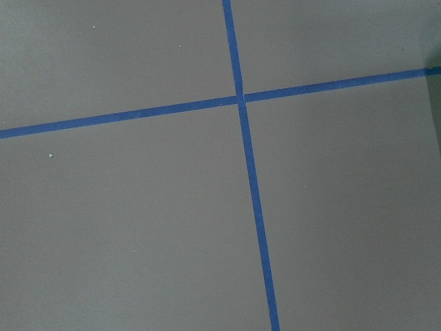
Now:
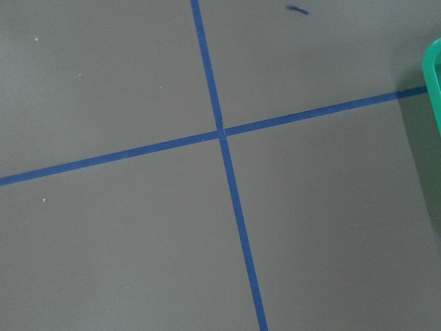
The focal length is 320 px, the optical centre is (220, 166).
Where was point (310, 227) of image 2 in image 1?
[325, 202]
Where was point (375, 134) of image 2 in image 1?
[399, 111]
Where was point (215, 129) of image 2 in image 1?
[234, 94]
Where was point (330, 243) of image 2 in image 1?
[344, 220]
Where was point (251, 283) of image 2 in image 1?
[261, 255]
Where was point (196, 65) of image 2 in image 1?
[218, 25]
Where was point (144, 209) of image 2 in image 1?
[155, 173]
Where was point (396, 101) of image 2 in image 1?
[424, 77]
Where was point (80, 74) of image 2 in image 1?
[95, 26]
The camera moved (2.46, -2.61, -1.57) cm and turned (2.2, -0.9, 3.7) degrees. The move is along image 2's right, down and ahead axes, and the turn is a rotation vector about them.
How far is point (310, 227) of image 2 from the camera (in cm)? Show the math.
In image 1: (325, 202)
Lens distortion: small
Without the rotation = (325, 202) rotated by (-2.2, 0.9, -3.7) degrees = (334, 208)
Shift in x = 334 − 310 = 24 px
Pixels from centre = 334 − 220 = 114 px
Depth = (focal length × move right − pixels from centre × move ahead) ÷ shift = (320 × 2.46 − 114 × (-1.57)) ÷ 24 = (787.2 − (-178.98)) ÷ 24 = 966.18 ÷ 24 = 40.3 cm
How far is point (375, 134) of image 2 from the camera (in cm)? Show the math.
In image 1: (399, 111)
Lens distortion: small
Without the rotation = (399, 111) rotated by (-2.2, 0.9, -3.7) degrees = (401, 112)
Shift in x = 401 − 375 = 26 px
Pixels from centre = 401 − 220 = 181 px
Depth = (focal length × move right − pixels from centre × move ahead) ÷ shift = (320 × 2.46 − 181 × (-1.57)) ÷ 26 = (787.2 − (-284.17)) ÷ 26 = 1071.37 ÷ 26 = 41.2 cm
